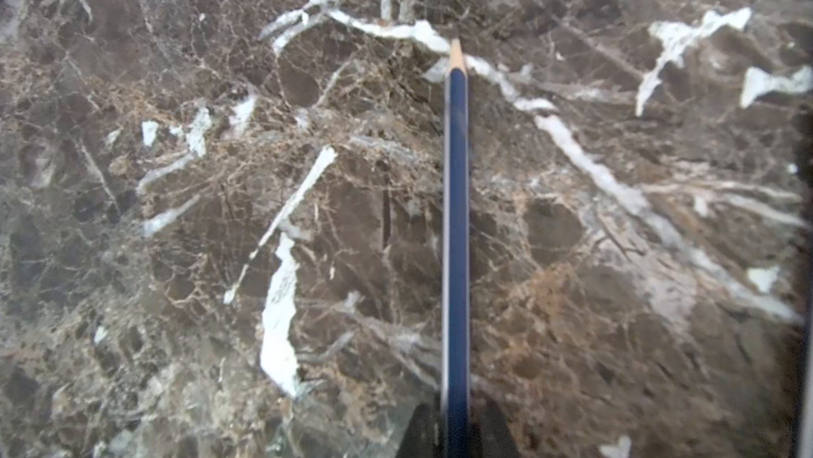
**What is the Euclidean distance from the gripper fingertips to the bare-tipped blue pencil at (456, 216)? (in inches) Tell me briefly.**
Right now, the bare-tipped blue pencil at (456, 216) is 2.0 in from the gripper tips.

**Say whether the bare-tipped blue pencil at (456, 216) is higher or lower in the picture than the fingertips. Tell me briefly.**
In the picture, the bare-tipped blue pencil at (456, 216) appears higher than the fingertips.

